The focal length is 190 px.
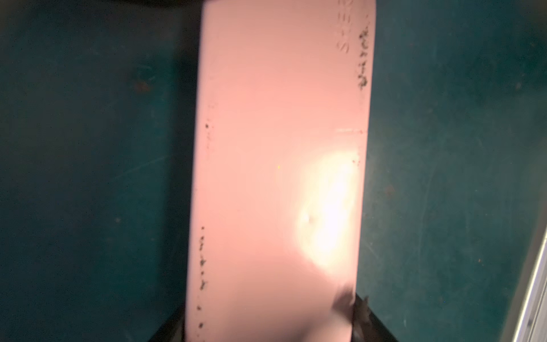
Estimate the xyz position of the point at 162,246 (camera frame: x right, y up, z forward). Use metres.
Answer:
(-0.055, -0.035, 0.096)

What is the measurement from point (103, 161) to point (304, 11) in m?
0.107

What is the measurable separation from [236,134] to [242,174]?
0.014 meters

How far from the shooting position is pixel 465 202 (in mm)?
132

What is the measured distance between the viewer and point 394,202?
4.72 inches

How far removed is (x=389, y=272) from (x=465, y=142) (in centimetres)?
9.7

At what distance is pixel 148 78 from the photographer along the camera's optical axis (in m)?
0.091

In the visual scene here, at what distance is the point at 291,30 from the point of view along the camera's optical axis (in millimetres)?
74

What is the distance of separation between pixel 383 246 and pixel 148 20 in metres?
0.171

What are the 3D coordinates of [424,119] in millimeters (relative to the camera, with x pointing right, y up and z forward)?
(97, 32, 122)

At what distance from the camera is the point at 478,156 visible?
0.434ft

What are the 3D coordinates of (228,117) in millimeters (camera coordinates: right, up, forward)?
(-16, 19, 72)

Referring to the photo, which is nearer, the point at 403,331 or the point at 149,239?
the point at 149,239

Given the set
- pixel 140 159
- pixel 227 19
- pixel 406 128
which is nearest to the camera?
pixel 227 19

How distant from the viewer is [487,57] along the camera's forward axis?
130 millimetres

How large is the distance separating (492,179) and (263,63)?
0.178 metres

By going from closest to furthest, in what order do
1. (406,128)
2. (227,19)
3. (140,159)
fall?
(227,19)
(140,159)
(406,128)

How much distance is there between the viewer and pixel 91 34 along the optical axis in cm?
8.6

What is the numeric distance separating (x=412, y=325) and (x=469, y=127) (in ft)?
0.428

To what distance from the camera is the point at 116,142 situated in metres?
0.090

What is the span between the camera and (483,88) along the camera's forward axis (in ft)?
0.427

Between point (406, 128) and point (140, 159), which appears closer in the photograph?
point (140, 159)

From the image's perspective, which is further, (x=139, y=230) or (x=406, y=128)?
(x=406, y=128)
